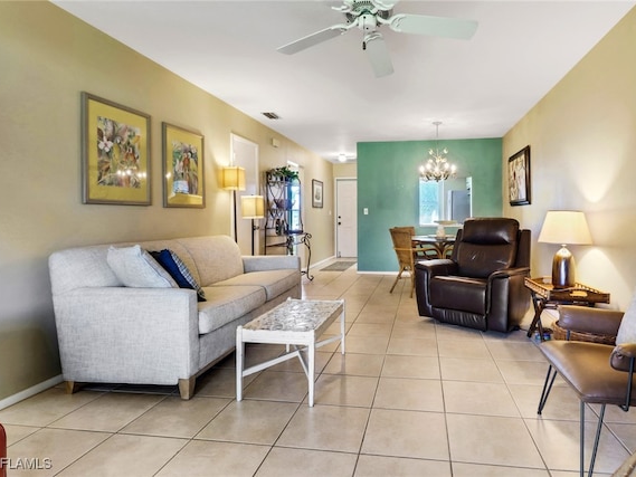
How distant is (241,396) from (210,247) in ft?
6.06

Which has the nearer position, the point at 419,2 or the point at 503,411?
the point at 503,411

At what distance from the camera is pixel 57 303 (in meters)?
2.43

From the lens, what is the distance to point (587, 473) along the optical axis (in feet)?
5.27

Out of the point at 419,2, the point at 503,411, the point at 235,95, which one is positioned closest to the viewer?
the point at 503,411

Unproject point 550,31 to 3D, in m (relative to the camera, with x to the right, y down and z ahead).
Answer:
(1.69, -1.50, 2.91)

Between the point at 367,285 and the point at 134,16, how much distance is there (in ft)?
14.7

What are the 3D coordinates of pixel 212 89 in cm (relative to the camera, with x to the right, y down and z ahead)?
(-109, -154, 429)

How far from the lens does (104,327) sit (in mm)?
2372

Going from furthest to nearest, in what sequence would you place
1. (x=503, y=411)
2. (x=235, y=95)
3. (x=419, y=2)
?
(x=235, y=95)
(x=419, y=2)
(x=503, y=411)

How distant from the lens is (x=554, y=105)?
418 centimetres

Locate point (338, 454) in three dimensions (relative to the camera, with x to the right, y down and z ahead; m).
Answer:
(0.09, 0.94, 1.78)

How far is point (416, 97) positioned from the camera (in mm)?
4516

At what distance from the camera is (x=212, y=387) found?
8.38 ft

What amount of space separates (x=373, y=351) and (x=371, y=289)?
2.65 metres

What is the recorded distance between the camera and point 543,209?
4677 millimetres

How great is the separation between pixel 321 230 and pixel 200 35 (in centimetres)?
625

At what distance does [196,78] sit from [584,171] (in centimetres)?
360

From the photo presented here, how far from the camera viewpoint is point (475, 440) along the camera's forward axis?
186 cm

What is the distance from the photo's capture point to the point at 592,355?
1.81 m

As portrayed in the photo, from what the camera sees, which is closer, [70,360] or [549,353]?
[549,353]

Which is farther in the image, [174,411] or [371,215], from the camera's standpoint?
[371,215]

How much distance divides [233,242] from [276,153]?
2.50 meters
